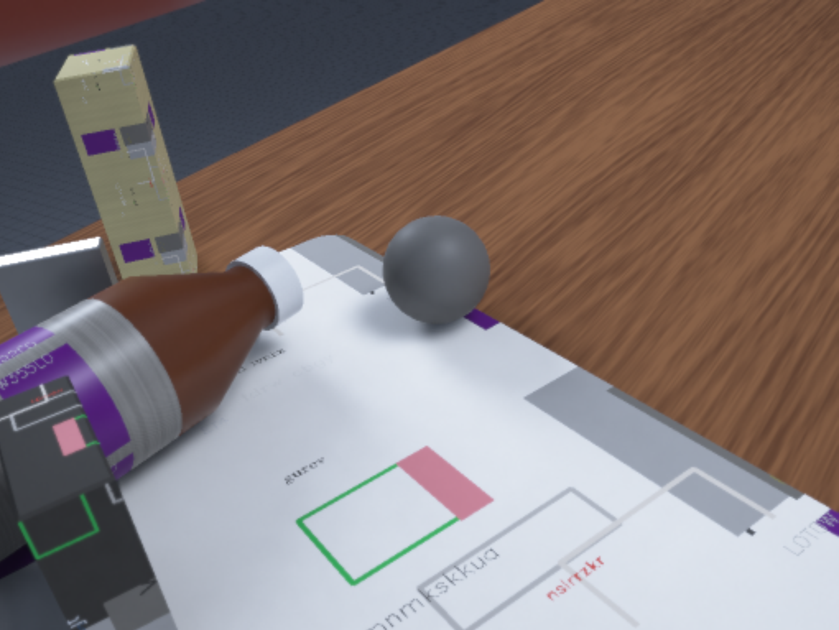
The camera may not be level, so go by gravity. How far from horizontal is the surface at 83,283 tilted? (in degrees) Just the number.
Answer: 90
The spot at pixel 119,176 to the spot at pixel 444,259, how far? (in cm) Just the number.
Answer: 15
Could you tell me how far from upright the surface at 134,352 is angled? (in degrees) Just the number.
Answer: 40
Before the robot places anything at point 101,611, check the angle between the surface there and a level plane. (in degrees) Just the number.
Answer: 90
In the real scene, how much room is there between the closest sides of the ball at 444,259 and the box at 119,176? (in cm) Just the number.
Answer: 10
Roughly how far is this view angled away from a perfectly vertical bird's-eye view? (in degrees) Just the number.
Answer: 59
